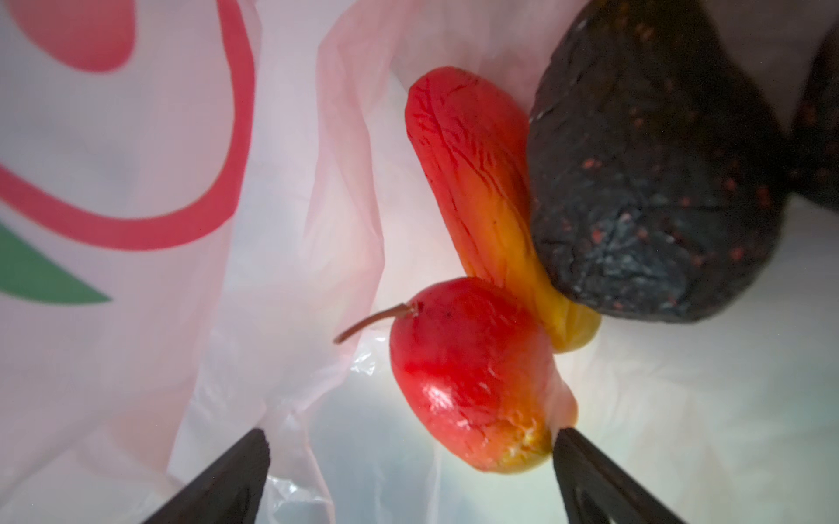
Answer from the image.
To approach the bag near 750,388, should a gripper at the image's centre head right or left in the picture? Return JSON. Answer: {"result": "right"}
If the image were mistakenly rotated a full 360 degrees, which side of centre would the bag near 750,388 land on, right or left? Return JSON. Answer: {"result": "right"}
